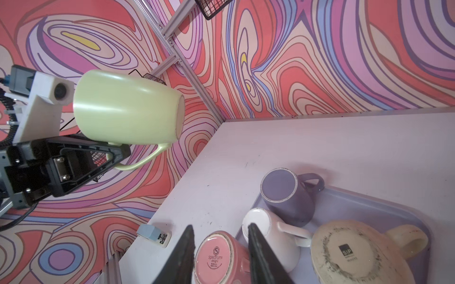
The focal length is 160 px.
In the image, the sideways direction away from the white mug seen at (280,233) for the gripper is left.
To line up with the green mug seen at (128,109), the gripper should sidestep left.
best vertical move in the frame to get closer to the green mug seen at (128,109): up
